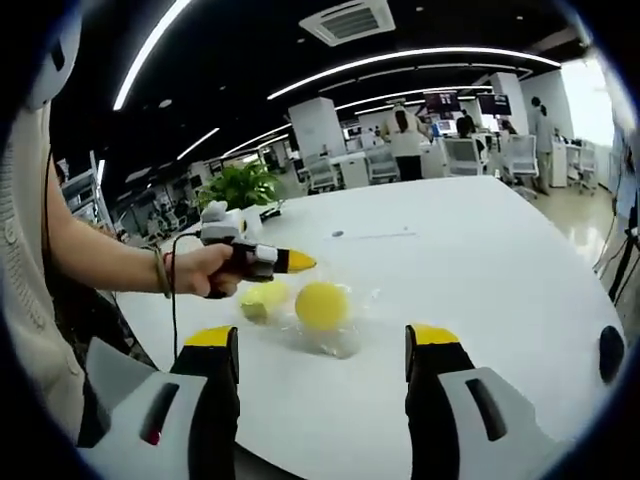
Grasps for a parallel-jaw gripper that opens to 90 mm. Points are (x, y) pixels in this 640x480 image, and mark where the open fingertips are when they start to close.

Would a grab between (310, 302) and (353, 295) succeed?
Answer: No

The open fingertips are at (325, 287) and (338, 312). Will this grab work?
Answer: Yes

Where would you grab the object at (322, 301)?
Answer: [[292, 307], [348, 293]]

